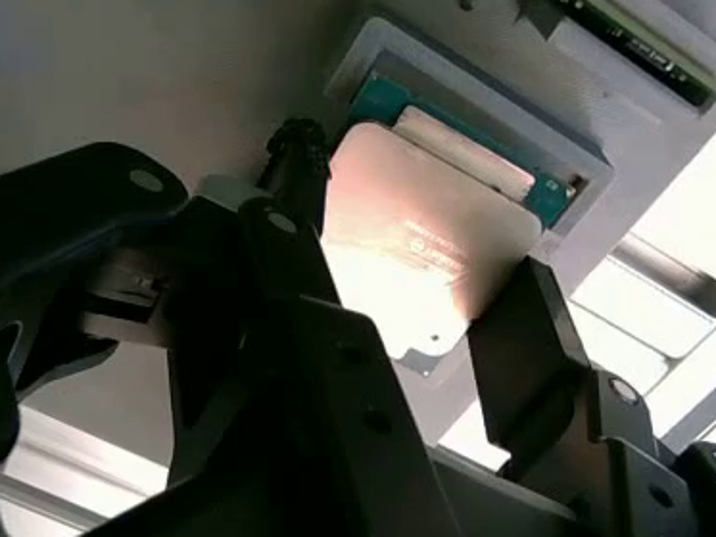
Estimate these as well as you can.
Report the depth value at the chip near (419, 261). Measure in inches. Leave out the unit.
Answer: 6.1
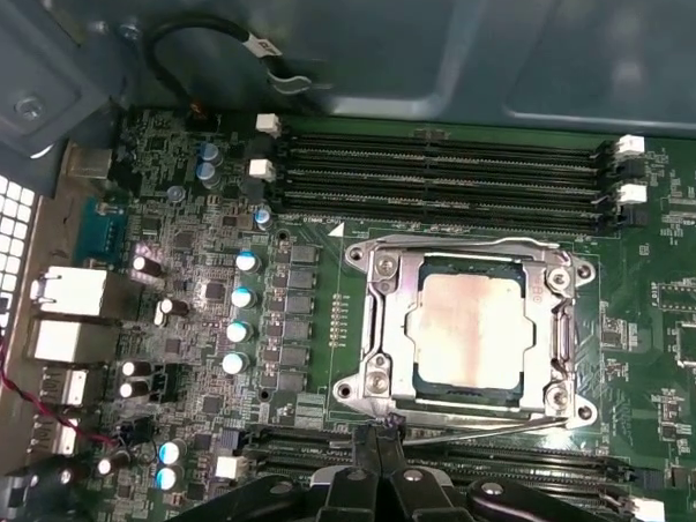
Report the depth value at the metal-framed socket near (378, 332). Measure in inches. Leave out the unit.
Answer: 7.2
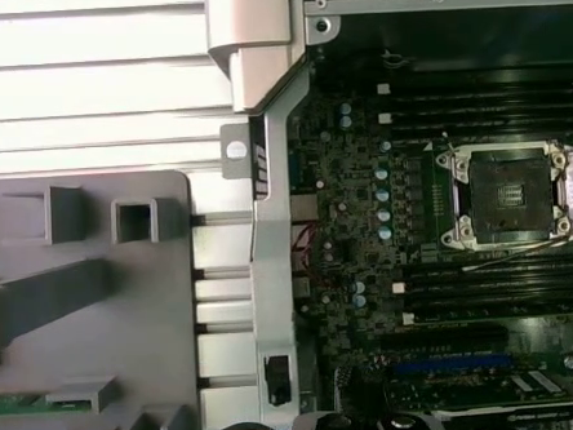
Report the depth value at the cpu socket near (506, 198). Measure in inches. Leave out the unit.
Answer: 13.7
